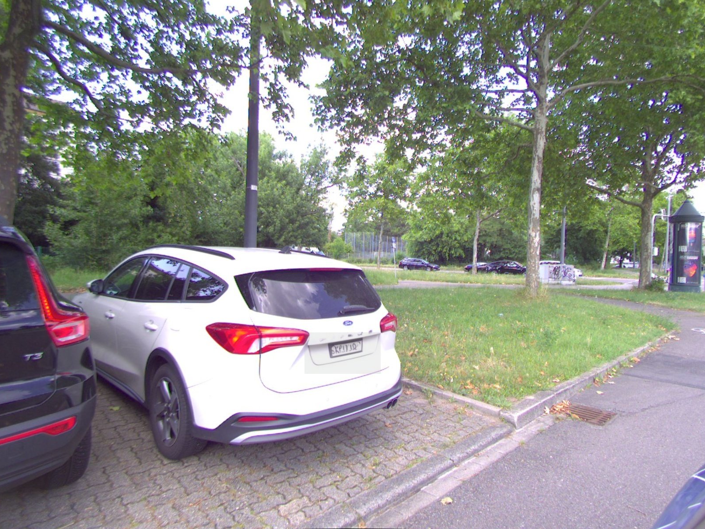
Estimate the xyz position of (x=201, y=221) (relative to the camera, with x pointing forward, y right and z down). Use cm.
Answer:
(2440, -845, -231)

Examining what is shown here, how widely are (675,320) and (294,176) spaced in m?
21.4

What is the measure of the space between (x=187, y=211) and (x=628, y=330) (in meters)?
19.9

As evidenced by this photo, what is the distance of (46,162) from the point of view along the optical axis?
22139 millimetres

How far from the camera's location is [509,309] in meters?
10.3

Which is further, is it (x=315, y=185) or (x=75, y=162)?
(x=315, y=185)

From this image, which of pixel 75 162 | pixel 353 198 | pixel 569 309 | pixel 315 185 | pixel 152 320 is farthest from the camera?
pixel 353 198

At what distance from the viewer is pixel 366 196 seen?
4476 centimetres

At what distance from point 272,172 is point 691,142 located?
20791mm

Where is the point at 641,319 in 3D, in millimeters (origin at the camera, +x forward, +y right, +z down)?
(9799, 6483, 1193)

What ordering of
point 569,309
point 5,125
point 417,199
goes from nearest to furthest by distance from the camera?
point 5,125
point 569,309
point 417,199

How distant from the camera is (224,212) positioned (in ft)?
83.6

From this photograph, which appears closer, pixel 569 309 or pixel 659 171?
pixel 569 309

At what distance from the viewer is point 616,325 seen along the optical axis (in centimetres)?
874

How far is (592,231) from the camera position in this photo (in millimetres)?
63736

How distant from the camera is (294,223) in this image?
26493mm

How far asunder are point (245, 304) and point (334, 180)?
2521 centimetres

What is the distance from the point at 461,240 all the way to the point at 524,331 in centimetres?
5804

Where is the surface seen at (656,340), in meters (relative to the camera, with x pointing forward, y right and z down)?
(7.97, 5.54, 1.34)

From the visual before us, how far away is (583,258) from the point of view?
212 feet

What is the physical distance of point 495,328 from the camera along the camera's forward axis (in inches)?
311

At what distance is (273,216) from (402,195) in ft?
64.0

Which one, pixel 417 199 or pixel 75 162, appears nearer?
pixel 75 162
